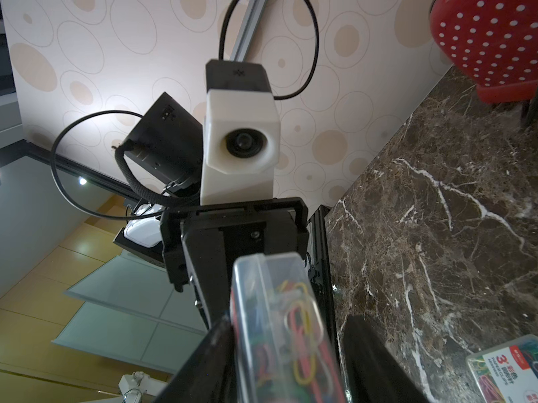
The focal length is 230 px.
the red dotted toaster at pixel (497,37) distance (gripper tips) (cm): 35.7
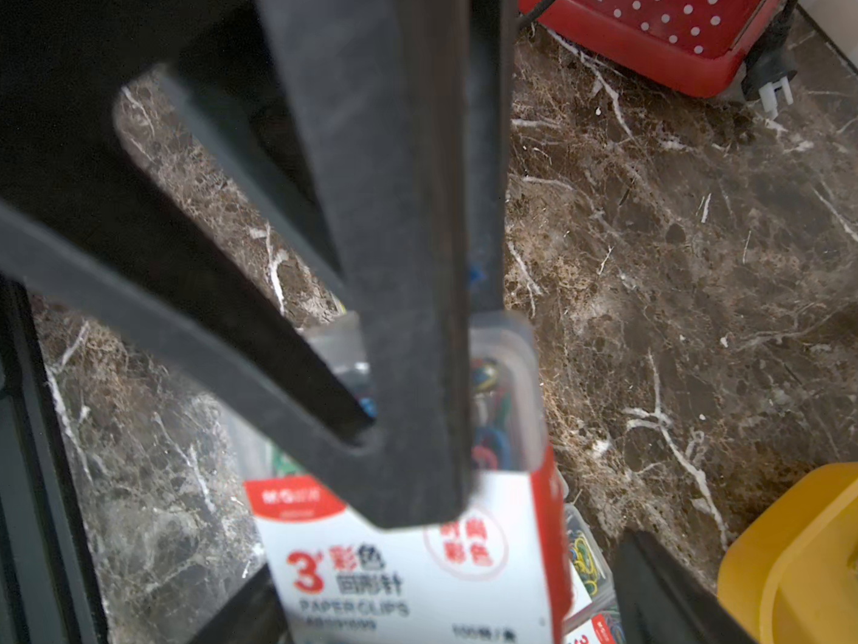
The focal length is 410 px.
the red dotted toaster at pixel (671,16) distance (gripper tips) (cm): 37.1
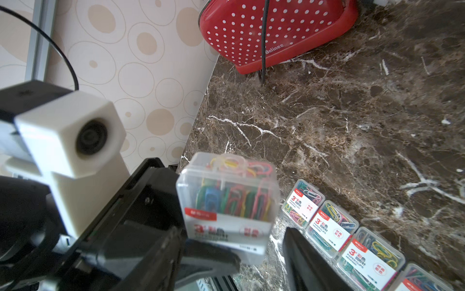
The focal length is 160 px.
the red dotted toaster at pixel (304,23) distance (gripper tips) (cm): 33.7
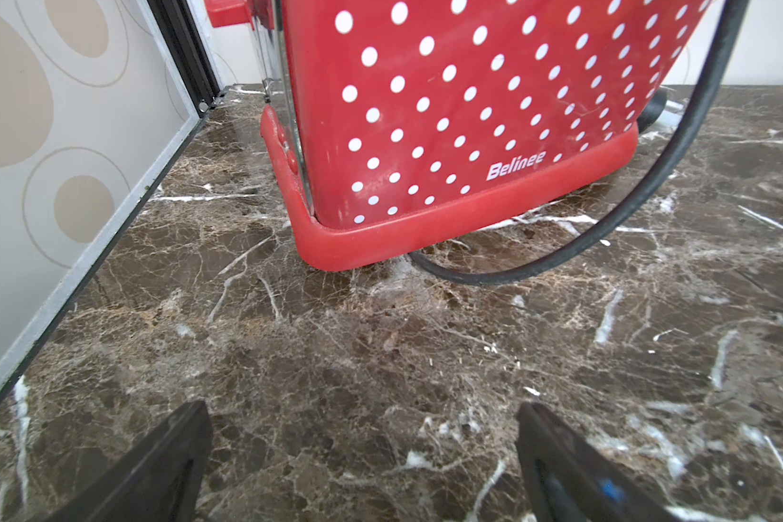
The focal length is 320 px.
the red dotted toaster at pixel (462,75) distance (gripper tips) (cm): 13.2
